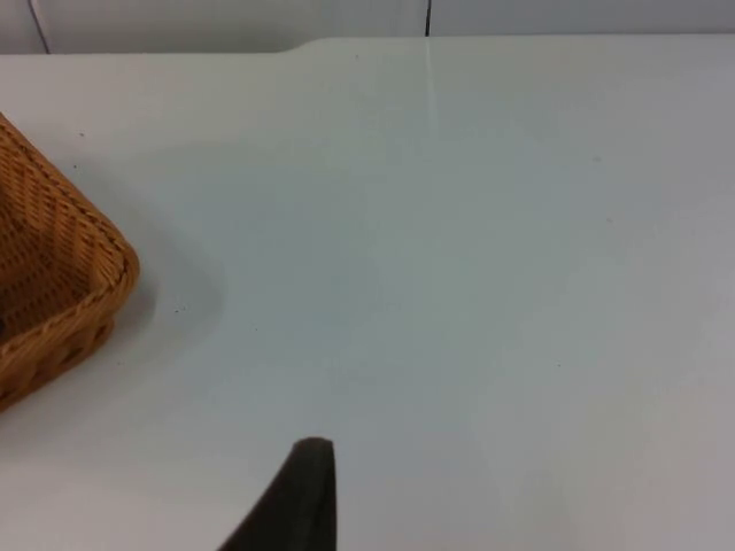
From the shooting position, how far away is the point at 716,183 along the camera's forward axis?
1.939 feet

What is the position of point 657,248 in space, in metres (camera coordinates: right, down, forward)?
(0.223, -0.036, 0.541)

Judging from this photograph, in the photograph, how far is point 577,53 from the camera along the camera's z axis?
0.720 m

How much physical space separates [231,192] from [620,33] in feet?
1.493

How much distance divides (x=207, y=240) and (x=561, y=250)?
27.4cm

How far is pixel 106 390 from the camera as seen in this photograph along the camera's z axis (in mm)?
458

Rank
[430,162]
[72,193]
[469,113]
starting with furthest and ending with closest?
[469,113], [430,162], [72,193]

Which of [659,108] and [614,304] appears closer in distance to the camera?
[614,304]

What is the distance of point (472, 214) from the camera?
56.7 cm

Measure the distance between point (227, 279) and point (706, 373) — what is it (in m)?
0.338

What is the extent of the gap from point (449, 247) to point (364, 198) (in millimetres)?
87

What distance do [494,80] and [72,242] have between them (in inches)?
16.59

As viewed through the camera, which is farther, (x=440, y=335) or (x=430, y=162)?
(x=430, y=162)

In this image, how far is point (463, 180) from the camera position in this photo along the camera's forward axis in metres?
0.593

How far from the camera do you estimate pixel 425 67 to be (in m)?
0.703

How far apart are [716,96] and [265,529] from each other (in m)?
0.714

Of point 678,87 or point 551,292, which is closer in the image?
point 551,292

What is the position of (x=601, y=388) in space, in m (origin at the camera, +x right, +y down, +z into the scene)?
(0.153, 0.061, 0.459)

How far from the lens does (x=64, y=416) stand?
1.463 feet

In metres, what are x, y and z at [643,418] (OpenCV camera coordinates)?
(0.175, 0.078, 0.445)

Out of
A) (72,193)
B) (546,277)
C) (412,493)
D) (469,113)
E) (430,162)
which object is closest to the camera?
(412,493)

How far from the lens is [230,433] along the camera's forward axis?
0.438 m

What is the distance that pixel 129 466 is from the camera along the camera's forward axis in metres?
0.424
